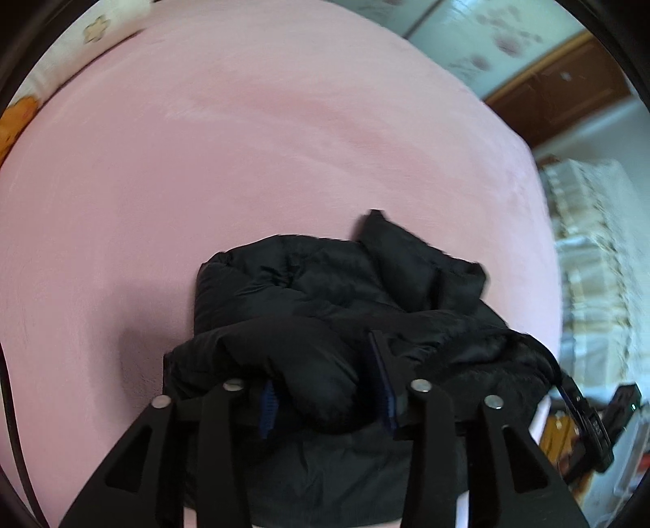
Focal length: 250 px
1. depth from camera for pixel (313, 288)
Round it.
Looks like 23 centimeters.
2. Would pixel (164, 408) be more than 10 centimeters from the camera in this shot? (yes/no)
No.
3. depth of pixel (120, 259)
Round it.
The camera is 20 centimeters from pixel (120, 259).
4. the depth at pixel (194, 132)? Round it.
The camera is 25 centimeters from pixel (194, 132).
